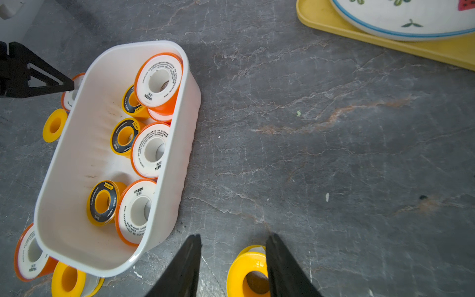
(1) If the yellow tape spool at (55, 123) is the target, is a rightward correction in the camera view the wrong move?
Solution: yes
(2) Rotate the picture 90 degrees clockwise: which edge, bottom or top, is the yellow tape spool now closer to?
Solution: top
